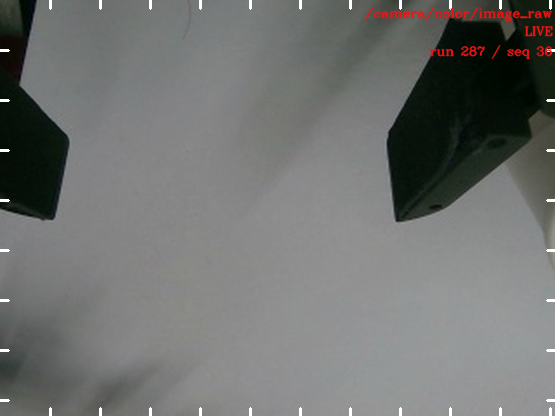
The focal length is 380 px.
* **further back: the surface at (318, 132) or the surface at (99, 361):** the surface at (99, 361)
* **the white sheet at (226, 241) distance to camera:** 7.9 in
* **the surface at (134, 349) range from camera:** 10.7 in
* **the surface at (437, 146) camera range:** 3.0 in
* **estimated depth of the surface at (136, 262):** 8.7 in
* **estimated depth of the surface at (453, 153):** 2.8 in
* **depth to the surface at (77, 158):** 7.4 in
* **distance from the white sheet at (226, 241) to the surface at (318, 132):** 3.1 in
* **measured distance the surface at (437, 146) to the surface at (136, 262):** 7.5 in
